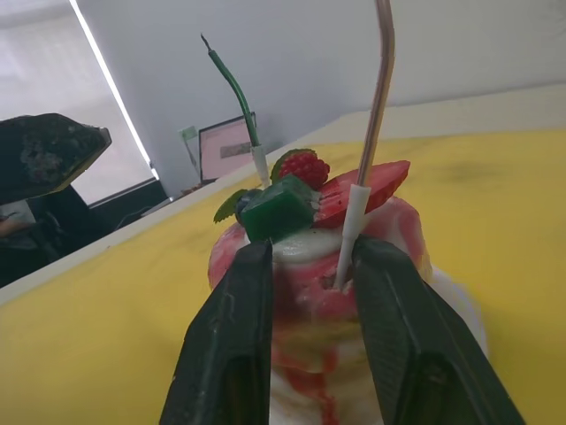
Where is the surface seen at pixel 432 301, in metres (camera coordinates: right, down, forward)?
(0.029, 0.017, 0.066)

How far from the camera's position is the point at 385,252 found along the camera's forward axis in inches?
3.22

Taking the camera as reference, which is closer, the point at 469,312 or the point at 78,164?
the point at 78,164

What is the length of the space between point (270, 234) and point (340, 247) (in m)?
0.022

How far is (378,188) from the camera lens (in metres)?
0.103

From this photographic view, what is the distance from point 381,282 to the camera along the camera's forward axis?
7.3 cm

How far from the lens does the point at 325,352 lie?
9.4cm

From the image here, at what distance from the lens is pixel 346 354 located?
3.68 inches

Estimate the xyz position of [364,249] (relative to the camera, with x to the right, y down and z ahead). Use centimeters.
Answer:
(2.0, 0.9, 8.7)

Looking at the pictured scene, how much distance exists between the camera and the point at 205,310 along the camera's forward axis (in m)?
0.069

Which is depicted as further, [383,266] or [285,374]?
[285,374]

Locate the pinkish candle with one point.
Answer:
(378,97)

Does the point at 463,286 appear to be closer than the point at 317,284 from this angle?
No

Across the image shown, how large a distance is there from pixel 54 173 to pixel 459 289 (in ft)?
0.560

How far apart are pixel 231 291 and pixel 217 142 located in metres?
1.156

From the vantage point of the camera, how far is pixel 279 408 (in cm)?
11.6

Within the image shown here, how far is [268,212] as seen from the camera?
0.104 meters

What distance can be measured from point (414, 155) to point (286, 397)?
1.036ft
